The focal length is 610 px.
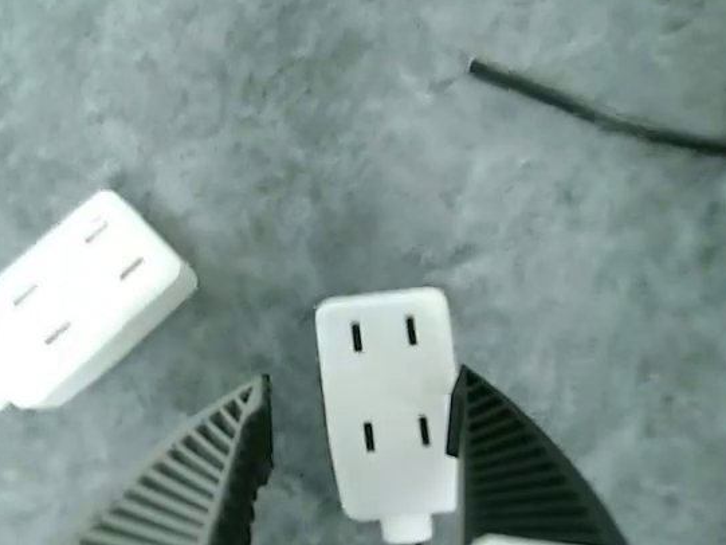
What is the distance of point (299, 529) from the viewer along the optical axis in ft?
0.526

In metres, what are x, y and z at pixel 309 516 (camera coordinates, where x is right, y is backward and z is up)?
(-0.014, -0.161, -0.065)

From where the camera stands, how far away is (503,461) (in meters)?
0.092

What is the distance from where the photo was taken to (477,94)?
171 mm

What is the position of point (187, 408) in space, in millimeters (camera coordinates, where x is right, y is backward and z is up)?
(-48, -163, -37)

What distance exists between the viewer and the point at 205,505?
0.287ft

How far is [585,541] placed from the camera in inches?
3.02

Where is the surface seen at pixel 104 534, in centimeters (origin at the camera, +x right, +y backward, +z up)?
(-3.6, -8.1, -3.6)

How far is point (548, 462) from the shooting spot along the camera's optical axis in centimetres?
9.1

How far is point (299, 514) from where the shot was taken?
0.527 feet

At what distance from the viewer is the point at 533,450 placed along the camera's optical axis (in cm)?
9.4

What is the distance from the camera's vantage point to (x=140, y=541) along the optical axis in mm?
81
